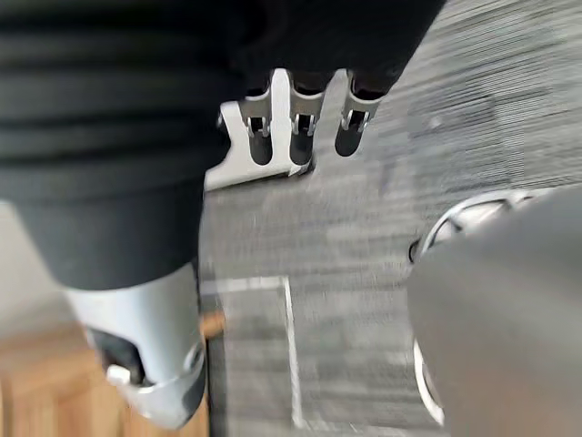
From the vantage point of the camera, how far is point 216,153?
0.059 metres

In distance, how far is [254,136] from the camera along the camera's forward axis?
0.161 meters

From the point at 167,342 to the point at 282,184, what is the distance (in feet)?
1.988

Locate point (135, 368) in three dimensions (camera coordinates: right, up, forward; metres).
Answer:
(-0.038, -0.036, 0.070)

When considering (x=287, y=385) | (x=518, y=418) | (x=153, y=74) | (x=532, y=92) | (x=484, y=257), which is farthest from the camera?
(x=287, y=385)

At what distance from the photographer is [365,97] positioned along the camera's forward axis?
121mm

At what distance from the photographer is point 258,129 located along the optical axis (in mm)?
154

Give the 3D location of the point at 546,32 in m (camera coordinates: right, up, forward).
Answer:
(0.493, 0.369, 0.495)

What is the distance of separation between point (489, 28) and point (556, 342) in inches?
26.04

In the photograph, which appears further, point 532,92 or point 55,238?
point 532,92

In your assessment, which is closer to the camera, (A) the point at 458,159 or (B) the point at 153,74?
(B) the point at 153,74

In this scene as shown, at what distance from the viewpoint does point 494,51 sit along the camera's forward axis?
1.713ft

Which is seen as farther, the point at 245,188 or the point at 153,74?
the point at 245,188

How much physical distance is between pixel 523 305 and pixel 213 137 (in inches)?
7.17

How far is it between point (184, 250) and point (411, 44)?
7.7cm

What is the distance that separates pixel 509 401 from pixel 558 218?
10.8 cm

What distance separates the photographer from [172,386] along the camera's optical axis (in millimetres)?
77

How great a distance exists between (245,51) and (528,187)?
1.956ft

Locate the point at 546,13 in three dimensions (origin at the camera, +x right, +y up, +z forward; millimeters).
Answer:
(501, 410, 497)

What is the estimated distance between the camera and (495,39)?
1.719ft

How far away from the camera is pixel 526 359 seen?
0.138 metres

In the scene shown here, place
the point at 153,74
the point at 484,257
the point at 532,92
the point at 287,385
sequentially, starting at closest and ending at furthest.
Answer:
the point at 153,74 → the point at 484,257 → the point at 532,92 → the point at 287,385

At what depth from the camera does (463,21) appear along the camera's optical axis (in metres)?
0.551
